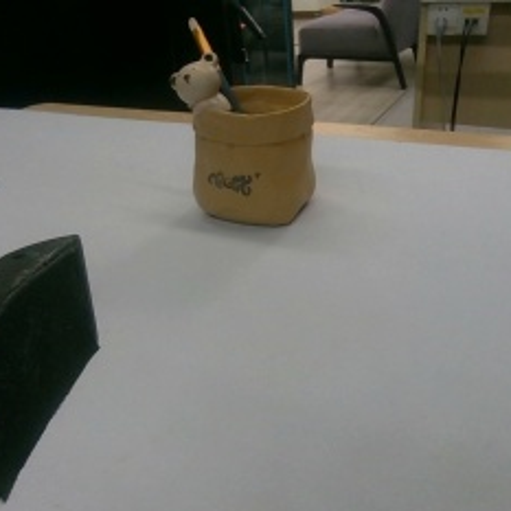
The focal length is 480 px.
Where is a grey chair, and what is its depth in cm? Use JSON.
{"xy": [358, 33], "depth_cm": 319.3}
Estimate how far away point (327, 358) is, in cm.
21.6
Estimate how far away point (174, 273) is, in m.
0.283
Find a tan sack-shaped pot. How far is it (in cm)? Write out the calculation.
Pixel: (255, 156)
Endpoints: (196, 155), (310, 155)
Apparent size = 310 - 196 = 114 px
Real size ≈ 7.5 cm
Depth = focal length · real size / apparent size = 480 · 7.5 / 114 = 31.6 cm
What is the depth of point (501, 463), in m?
0.166
